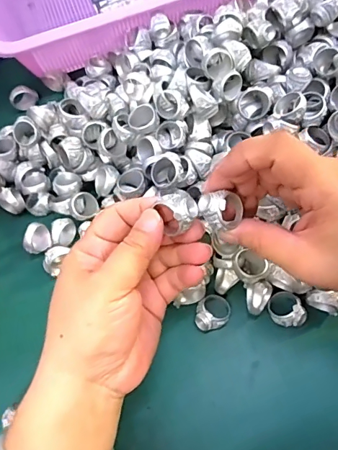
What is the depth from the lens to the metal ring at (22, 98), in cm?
42.1
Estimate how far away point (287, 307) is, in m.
0.30
